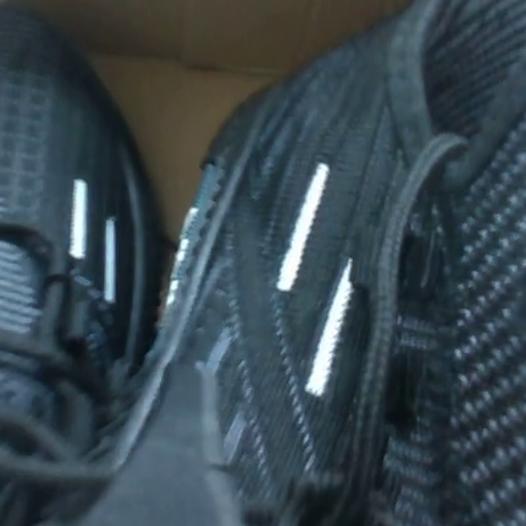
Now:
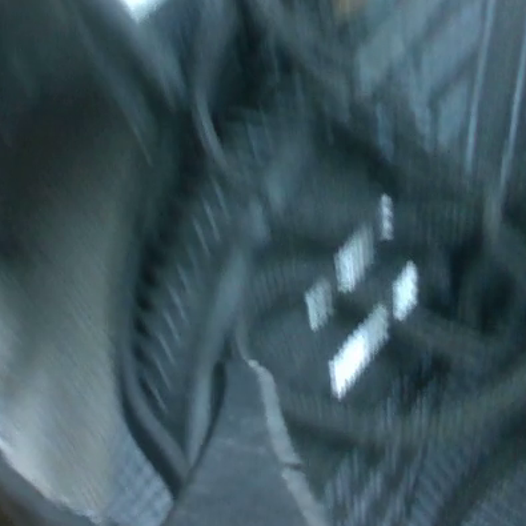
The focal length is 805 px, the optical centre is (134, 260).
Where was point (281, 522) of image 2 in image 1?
on the gripper
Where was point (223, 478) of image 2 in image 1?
on the gripper
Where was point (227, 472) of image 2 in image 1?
on the gripper
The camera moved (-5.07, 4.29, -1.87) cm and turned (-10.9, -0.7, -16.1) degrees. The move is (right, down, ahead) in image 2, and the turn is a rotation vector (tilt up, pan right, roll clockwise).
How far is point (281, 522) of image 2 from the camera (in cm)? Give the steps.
In image 1: it moves with the camera, so can't triangulate
Estimated depth ≈ 7.2 cm
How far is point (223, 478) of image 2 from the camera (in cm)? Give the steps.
In image 1: it moves with the camera, so can't triangulate
Estimated depth ≈ 8.1 cm
